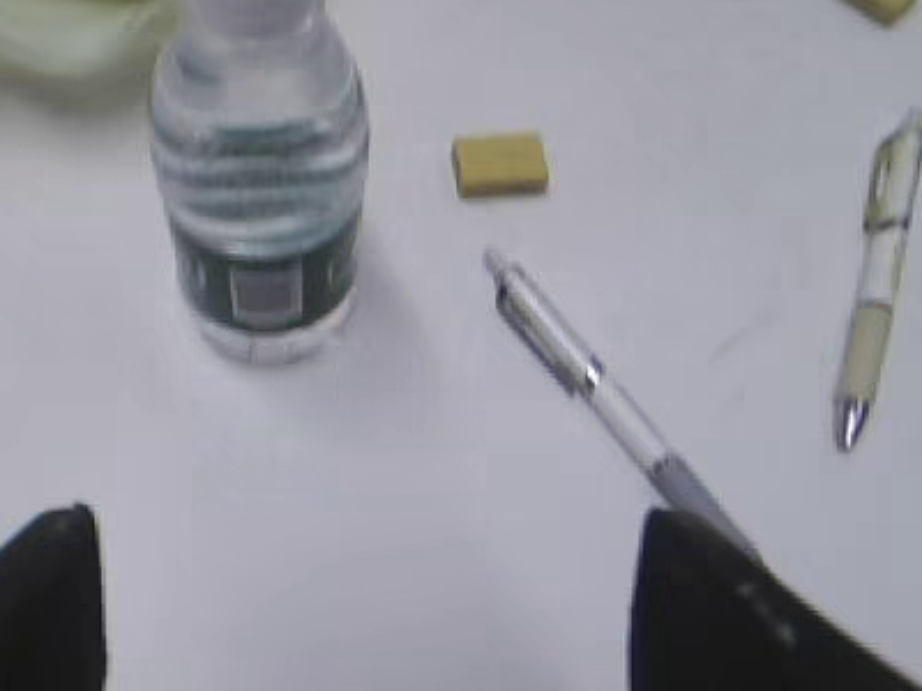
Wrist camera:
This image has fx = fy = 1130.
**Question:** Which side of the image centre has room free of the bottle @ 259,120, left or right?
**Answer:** right

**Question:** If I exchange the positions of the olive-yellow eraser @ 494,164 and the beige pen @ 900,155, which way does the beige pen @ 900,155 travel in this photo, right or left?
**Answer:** left

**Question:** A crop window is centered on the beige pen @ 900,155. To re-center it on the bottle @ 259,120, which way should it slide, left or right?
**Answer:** left

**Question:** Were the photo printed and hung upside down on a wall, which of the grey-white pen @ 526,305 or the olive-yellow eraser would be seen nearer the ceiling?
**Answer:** the grey-white pen

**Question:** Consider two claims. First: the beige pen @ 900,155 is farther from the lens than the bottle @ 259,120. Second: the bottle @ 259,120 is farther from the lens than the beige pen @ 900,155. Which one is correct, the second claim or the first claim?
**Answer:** the first claim

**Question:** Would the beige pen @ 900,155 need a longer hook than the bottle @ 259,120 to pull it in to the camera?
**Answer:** yes

